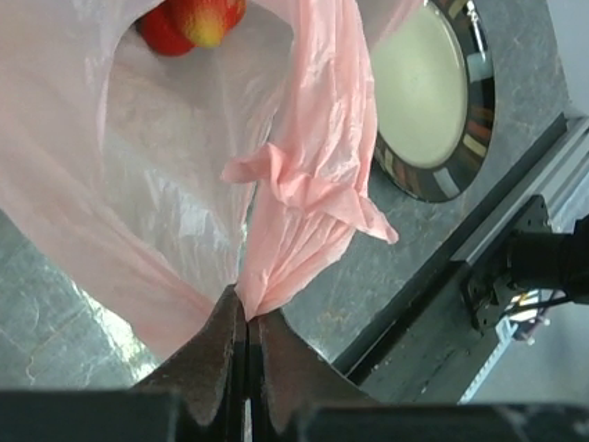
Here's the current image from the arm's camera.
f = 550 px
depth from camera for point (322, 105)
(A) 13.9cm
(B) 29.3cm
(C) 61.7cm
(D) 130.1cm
A

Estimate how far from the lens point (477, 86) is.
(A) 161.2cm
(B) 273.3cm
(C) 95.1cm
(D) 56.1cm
D

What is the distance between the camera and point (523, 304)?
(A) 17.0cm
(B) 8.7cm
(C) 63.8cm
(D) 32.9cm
C

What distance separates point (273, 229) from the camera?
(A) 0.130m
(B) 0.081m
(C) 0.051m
A

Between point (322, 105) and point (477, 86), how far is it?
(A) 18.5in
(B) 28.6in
A

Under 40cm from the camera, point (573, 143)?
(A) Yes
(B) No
B

